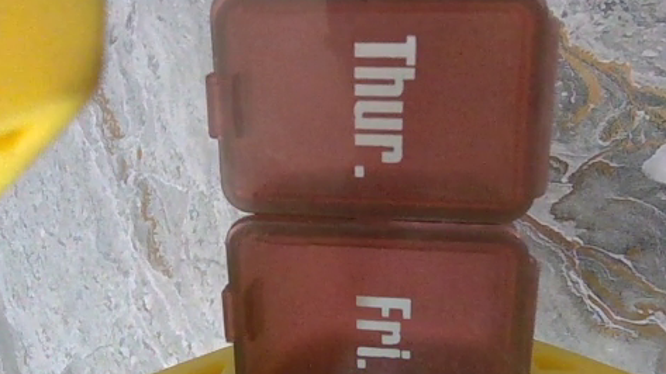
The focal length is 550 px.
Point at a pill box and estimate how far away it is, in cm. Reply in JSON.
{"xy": [393, 99], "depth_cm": 6.3}
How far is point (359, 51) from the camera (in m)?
0.062
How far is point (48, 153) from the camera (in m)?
0.218
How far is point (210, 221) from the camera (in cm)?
18.3
